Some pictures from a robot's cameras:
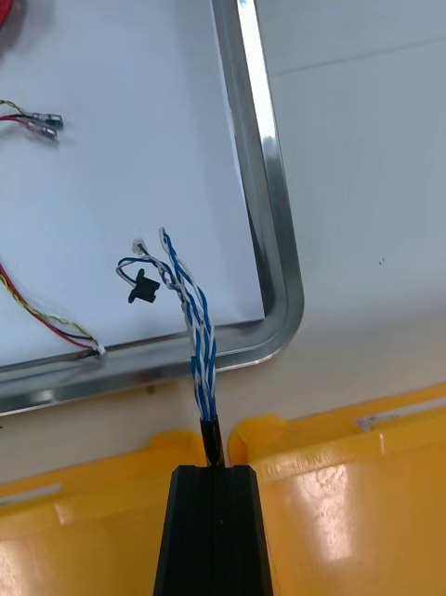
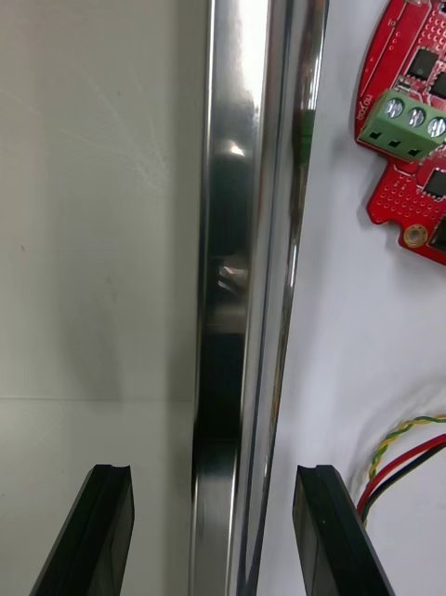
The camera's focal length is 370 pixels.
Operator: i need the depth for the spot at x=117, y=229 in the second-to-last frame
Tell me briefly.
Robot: About 0.246 meters from the camera.
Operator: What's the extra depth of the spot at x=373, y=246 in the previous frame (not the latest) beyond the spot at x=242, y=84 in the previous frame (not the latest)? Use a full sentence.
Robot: The spot at x=373, y=246 in the previous frame (not the latest) is 0.036 meters farther back.
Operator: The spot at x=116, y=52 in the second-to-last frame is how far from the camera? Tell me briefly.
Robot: That's 0.232 meters.
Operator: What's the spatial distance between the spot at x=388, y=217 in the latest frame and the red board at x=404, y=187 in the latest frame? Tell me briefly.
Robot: Around 0.008 meters, point to point.
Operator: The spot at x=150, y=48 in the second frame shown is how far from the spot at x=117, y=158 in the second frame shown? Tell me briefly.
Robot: approx 0.028 meters
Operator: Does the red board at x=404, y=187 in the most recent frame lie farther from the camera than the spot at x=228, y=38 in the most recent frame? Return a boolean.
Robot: true
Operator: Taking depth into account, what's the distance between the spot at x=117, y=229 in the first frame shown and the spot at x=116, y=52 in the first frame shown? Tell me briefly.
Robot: Somewhere around 0.112 meters.
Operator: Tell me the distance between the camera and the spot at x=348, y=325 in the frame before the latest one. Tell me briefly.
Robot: About 0.268 meters.
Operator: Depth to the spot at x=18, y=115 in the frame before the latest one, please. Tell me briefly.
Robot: About 0.232 meters.
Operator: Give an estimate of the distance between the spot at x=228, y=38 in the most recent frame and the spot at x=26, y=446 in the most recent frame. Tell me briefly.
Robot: The distance is about 0.133 meters.
